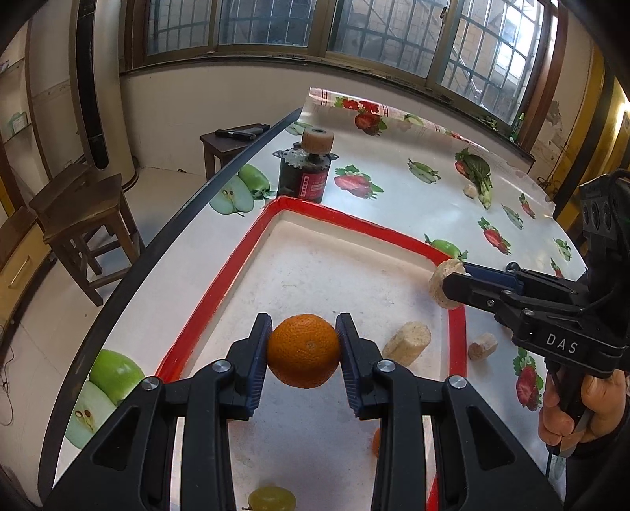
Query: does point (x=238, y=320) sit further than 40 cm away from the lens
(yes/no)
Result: No
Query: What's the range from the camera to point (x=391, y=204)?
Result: The depth is 32.2 cm.
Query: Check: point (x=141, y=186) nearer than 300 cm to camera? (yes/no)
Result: Yes
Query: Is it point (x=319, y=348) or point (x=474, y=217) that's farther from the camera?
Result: Point (x=474, y=217), I'd say.
